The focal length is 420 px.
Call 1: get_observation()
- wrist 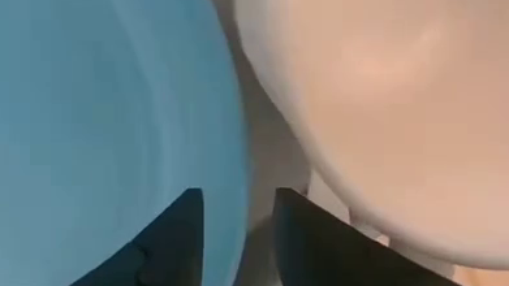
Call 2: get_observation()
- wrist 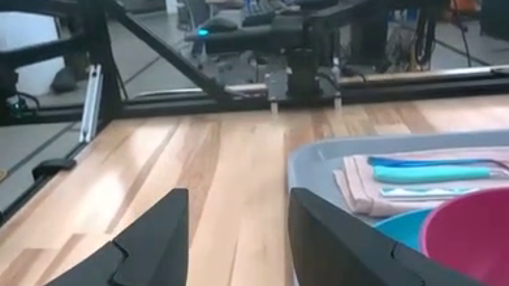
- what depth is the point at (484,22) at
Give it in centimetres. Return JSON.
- {"value_cm": 458.1}
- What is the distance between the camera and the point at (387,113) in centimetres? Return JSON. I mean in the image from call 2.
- {"value_cm": 69.3}
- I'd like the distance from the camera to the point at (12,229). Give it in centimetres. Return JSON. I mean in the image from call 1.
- {"value_cm": 14.5}
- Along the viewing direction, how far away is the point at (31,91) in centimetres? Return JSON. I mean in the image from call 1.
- {"value_cm": 13.4}
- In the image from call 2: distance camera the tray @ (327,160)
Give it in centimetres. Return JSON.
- {"value_cm": 53.3}
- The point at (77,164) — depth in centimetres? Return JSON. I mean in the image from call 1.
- {"value_cm": 14.3}
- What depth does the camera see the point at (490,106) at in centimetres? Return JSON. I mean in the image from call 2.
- {"value_cm": 68.8}
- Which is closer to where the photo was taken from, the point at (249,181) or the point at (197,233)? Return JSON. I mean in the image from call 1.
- {"value": "point at (197,233)"}
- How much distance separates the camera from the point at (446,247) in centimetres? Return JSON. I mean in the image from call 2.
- {"value_cm": 27.2}
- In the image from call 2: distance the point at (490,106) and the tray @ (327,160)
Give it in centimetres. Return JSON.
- {"value_cm": 31.8}
